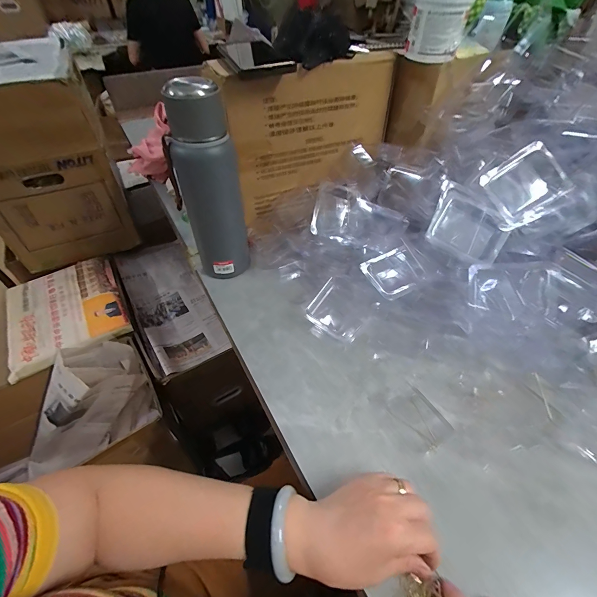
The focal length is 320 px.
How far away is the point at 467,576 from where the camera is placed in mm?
284

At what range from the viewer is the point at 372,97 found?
51.8 cm

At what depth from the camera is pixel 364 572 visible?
24.7 centimetres

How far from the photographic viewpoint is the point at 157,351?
84.8cm

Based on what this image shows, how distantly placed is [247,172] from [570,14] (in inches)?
22.15

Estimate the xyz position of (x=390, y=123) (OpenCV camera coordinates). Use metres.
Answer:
(0.163, -0.312, 0.561)

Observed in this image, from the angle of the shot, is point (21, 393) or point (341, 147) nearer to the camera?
point (341, 147)

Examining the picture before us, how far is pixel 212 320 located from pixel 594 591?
0.86m

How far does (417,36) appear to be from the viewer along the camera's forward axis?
45.5 cm

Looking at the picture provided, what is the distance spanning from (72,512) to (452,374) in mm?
429

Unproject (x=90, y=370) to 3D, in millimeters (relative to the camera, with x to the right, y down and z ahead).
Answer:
(-500, 172, 757)

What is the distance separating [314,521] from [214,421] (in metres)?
0.94

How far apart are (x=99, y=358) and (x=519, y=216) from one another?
962 millimetres

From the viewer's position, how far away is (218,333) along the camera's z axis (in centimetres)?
91.5

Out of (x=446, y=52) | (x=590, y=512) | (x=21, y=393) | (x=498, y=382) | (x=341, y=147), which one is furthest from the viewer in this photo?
(x=21, y=393)

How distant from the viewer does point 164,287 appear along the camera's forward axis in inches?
40.64

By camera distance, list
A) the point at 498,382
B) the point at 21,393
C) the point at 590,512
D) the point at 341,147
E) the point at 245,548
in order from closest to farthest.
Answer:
the point at 245,548, the point at 590,512, the point at 498,382, the point at 341,147, the point at 21,393

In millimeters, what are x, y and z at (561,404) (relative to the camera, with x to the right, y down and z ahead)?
(318, 128, 381)

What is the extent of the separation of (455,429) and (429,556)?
0.14 meters

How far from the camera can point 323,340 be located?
447mm

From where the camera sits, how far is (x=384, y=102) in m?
0.53

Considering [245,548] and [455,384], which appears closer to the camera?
[245,548]
